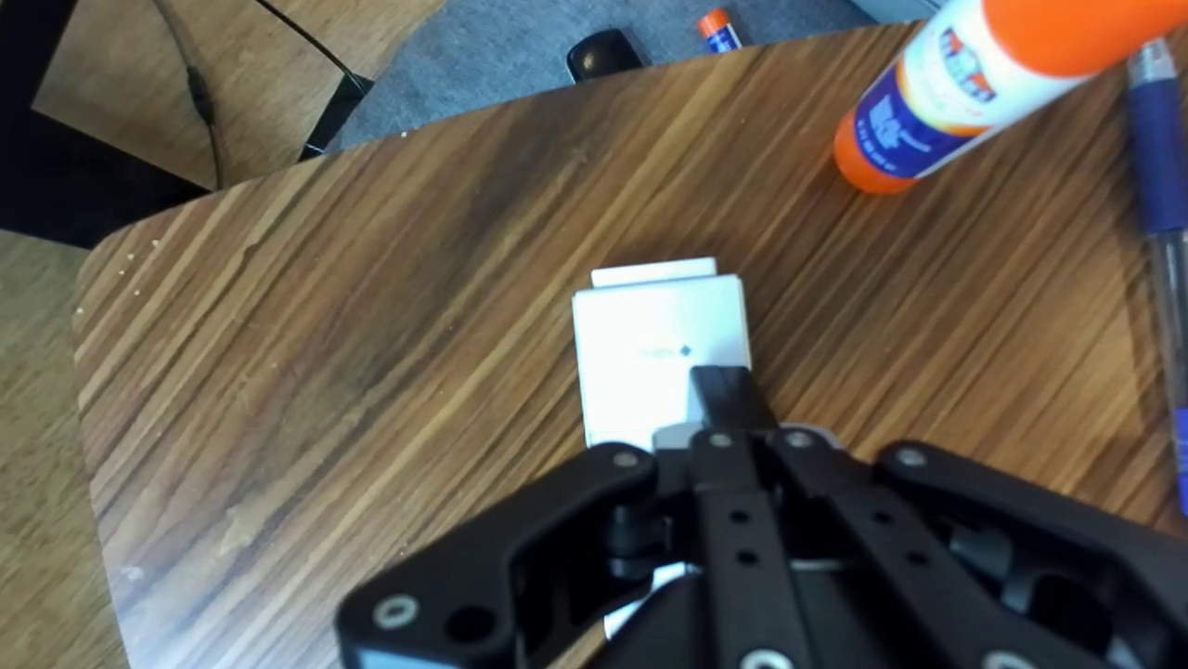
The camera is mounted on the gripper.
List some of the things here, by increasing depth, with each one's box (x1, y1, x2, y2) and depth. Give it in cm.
orange and white glue stick: [833, 0, 1188, 194], 11.9 cm
white rectangular box: [573, 275, 751, 450], 17.7 cm
black computer mouse: [566, 29, 643, 83], 63.7 cm

